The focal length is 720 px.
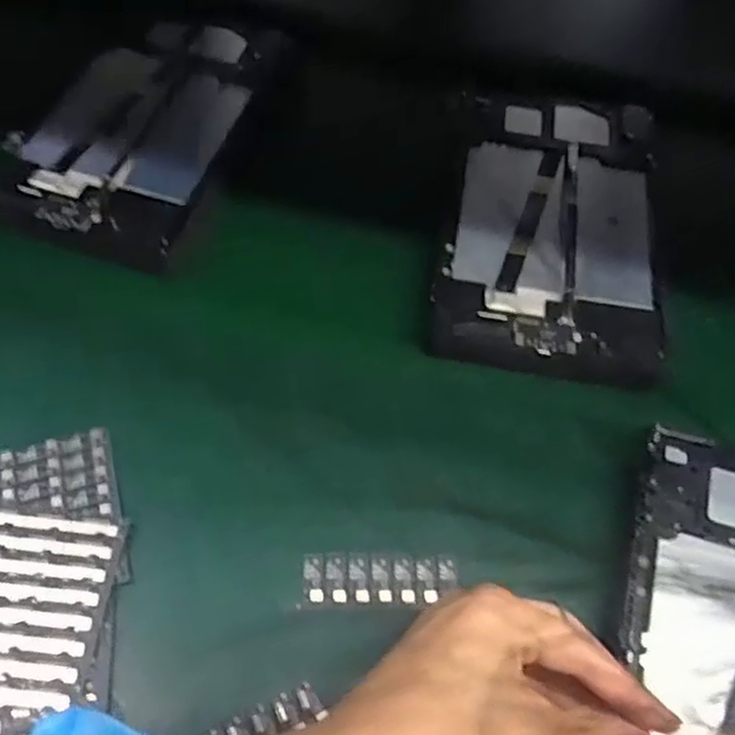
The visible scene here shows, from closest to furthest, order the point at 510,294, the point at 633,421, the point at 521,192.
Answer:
the point at 633,421
the point at 510,294
the point at 521,192

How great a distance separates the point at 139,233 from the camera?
0.475m

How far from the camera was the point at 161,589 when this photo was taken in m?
0.378

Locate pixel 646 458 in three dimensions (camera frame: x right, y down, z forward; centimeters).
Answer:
(15.3, 5.0, 39.3)

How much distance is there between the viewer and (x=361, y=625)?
37.0 cm

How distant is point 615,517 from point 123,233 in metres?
0.351

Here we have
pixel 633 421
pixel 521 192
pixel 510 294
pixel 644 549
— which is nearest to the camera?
pixel 644 549

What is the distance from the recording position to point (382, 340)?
1.460ft

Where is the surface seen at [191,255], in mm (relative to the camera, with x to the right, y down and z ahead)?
(-116, -74, 471)

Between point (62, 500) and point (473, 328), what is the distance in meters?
0.261

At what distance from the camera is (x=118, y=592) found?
0.373m

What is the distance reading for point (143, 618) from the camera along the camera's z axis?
36.8 centimetres

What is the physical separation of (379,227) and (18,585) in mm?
308

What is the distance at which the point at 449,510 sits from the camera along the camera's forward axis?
401 mm

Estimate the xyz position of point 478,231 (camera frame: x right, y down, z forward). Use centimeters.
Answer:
(7.5, -9.3, 48.8)

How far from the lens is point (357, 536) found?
1.309 feet

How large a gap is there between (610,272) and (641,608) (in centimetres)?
22.4

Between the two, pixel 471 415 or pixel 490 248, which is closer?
pixel 471 415

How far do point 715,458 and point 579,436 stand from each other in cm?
7.2

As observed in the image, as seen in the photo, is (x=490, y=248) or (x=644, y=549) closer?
(x=644, y=549)

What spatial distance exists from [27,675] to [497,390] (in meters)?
0.290

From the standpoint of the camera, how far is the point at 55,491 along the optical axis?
399 millimetres

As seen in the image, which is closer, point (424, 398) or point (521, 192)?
point (424, 398)
